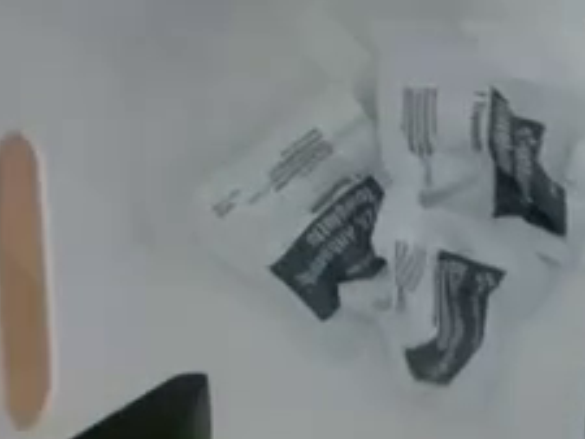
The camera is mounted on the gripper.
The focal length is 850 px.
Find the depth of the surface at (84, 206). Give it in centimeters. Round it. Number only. 22
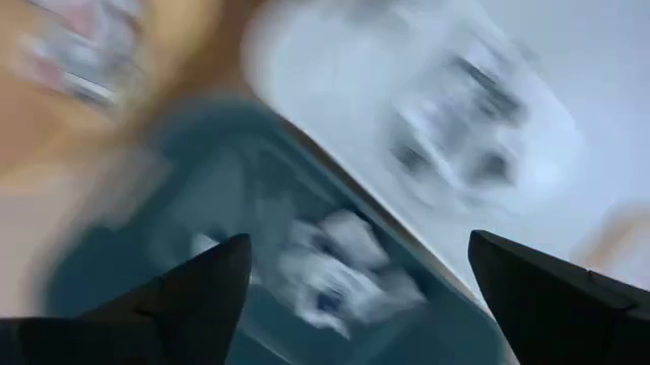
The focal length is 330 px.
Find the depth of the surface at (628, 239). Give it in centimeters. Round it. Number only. 23
